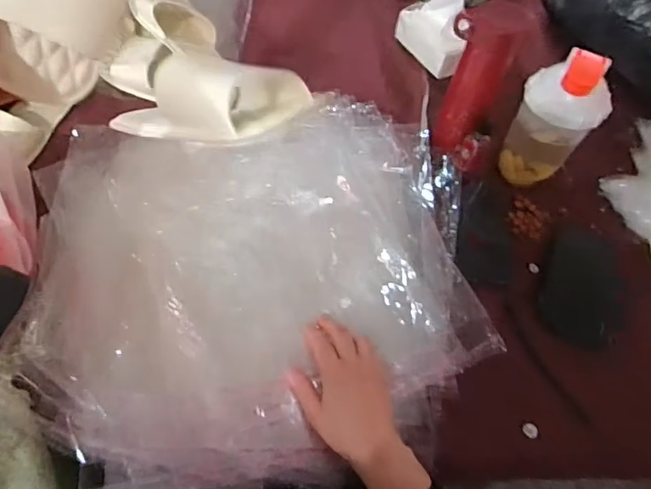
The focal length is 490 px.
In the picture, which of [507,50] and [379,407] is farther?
[507,50]

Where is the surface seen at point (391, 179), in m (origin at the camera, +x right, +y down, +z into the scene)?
(0.091, -0.090, 0.684)

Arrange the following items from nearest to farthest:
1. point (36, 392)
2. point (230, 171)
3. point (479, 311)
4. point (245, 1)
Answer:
point (36, 392), point (479, 311), point (230, 171), point (245, 1)

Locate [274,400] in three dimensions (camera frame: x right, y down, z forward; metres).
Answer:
(-0.054, 0.164, 0.517)

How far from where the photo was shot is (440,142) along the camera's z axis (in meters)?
0.74

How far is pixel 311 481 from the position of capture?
48.0 cm

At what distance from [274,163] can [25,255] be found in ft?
1.07

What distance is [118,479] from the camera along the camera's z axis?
1.494 ft

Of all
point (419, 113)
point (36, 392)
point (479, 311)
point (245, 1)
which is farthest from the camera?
point (245, 1)

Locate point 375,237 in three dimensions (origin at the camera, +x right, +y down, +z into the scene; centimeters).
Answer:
(6.0, -0.9, 60.0)

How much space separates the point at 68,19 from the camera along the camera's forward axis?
0.31 m

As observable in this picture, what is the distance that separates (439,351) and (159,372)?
30.4cm

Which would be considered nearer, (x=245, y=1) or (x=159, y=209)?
(x=159, y=209)

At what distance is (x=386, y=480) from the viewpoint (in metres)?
0.45

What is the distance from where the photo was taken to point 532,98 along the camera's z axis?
25.36 inches

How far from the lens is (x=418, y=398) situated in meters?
0.55

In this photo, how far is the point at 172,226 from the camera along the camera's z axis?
587 mm

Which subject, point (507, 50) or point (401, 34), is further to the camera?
point (401, 34)

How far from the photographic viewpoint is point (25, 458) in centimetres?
47.0

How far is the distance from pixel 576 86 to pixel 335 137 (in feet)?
0.98

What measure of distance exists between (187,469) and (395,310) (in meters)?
0.28

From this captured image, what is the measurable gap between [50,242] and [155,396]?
0.25 m
